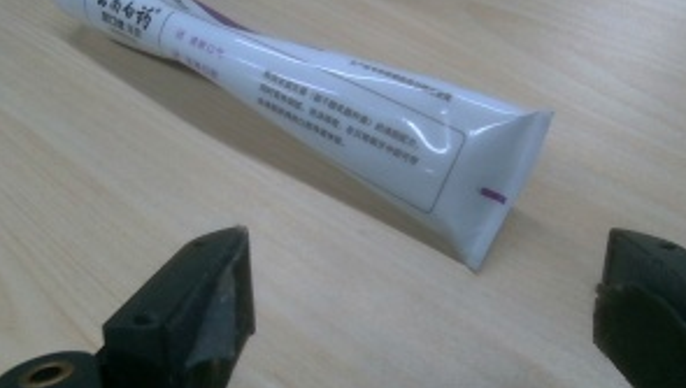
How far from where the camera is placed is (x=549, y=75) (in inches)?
7.27

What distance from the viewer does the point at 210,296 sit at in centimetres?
7.7

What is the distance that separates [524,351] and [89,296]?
12.6cm

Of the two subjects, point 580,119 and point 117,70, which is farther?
point 117,70

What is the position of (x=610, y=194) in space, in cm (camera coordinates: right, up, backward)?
(8.5, 0.0, -15.4)

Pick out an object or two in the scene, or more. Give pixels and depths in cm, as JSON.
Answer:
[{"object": "tube", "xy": [308, 89], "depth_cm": 15.1}]

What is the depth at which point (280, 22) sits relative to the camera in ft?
0.71

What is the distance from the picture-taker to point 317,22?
21.3 centimetres

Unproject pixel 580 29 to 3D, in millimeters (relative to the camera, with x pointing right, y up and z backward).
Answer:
(94, 65, -197)

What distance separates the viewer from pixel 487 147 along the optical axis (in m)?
0.13

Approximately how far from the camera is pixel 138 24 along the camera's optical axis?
0.590 ft

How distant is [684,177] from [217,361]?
0.15m

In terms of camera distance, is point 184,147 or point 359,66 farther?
point 184,147

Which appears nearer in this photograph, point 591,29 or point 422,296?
point 422,296

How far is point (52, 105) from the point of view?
200mm

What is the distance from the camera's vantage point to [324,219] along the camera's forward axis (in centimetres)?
15.9

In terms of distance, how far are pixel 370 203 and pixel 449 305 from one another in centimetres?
4.1

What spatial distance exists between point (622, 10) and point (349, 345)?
17.3cm
